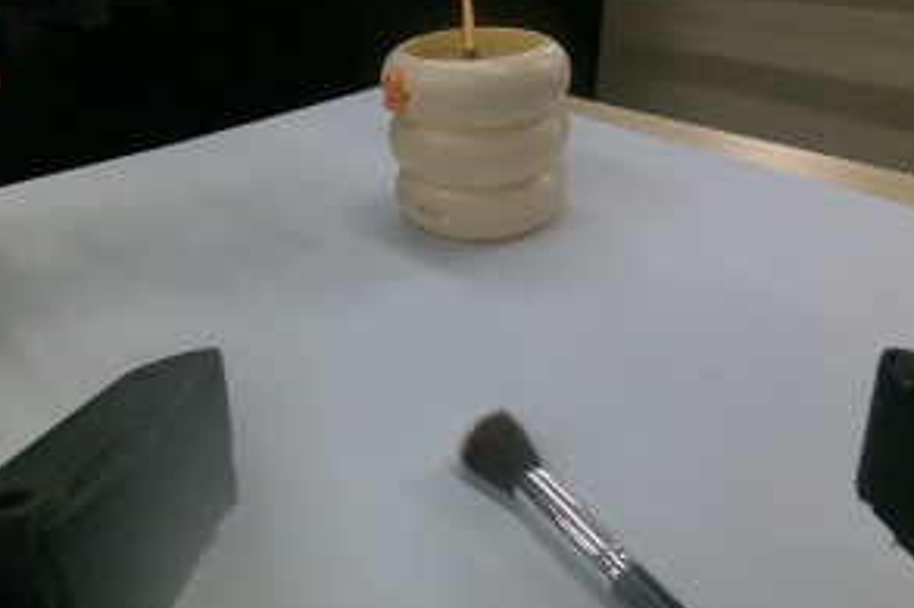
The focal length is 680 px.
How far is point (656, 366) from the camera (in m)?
0.286
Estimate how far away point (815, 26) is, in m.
1.348
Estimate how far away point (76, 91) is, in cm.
75.9
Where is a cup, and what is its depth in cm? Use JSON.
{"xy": [478, 132], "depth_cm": 34.7}
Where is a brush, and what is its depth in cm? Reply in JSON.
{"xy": [606, 556], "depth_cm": 19.6}
